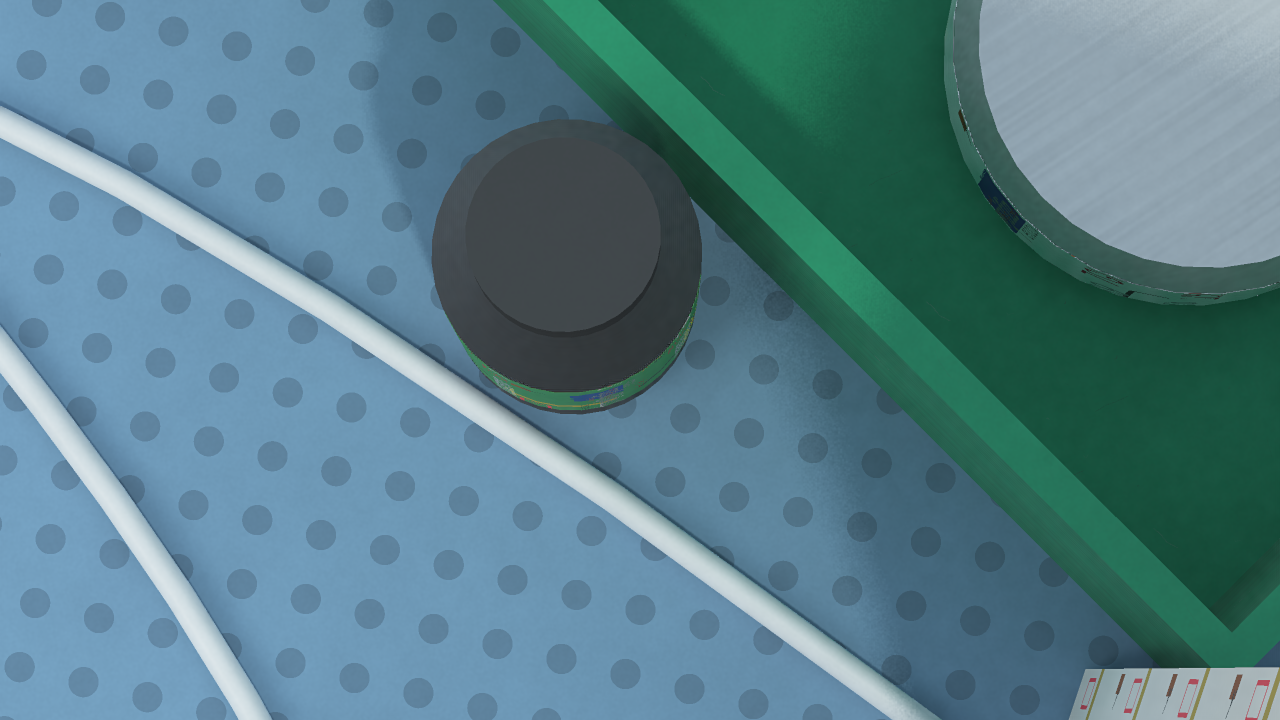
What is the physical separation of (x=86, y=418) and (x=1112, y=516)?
0.19m

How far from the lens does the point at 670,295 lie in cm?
75.9

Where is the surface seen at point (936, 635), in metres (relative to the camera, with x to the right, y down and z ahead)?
(0.052, 0.048, 0.841)

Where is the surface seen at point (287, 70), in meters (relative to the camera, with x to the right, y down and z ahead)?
(-0.062, -0.051, 0.848)

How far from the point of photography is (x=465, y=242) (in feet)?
2.47

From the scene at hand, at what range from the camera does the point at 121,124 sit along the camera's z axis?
0.85 m

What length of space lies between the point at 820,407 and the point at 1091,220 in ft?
0.21

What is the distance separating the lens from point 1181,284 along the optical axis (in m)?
0.81

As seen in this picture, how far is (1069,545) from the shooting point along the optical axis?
795mm

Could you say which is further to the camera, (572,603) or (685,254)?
(572,603)

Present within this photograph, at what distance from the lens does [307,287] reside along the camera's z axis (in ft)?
2.76

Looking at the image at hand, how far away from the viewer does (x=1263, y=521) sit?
83.9 cm

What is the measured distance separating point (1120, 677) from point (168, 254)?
0.622ft

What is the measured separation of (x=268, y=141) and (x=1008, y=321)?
0.440 feet

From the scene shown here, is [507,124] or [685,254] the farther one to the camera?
[507,124]

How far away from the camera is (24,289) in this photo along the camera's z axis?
84.5cm

